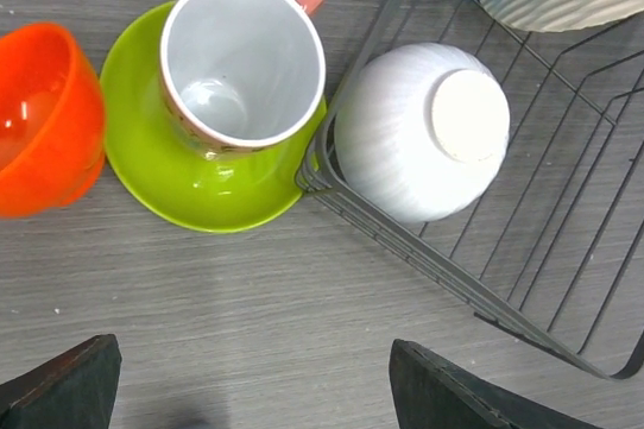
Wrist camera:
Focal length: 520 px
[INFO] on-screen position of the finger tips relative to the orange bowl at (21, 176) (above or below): below
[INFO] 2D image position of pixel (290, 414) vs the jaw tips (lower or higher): lower
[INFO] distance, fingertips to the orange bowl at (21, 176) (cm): 15.6
